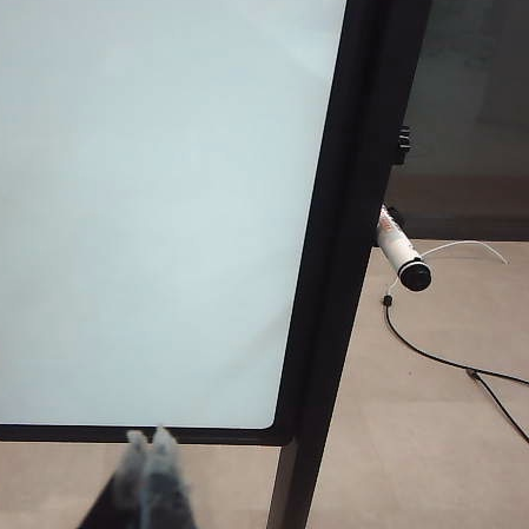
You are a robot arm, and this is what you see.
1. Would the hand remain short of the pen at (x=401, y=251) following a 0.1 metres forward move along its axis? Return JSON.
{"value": true}
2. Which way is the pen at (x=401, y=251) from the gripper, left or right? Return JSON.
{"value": "right"}
